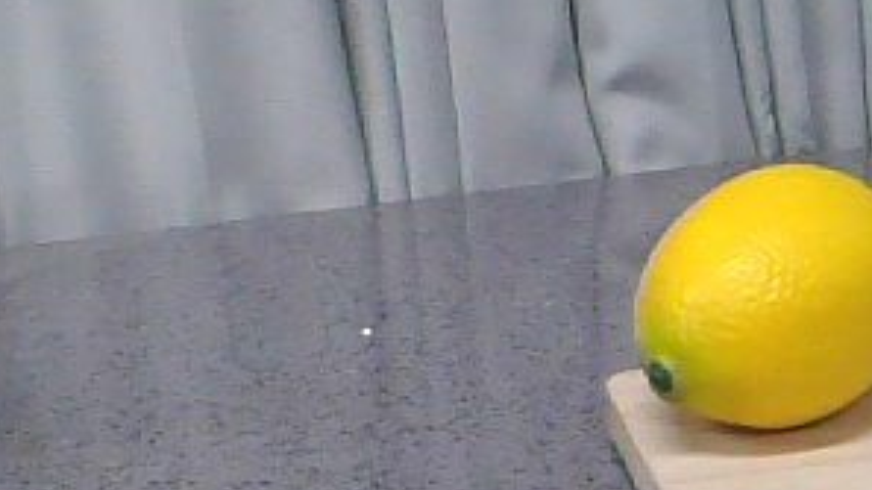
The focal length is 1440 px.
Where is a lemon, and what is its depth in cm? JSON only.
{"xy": [782, 297], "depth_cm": 35.8}
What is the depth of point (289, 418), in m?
0.478
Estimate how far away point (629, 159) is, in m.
0.765
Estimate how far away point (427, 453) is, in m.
0.439
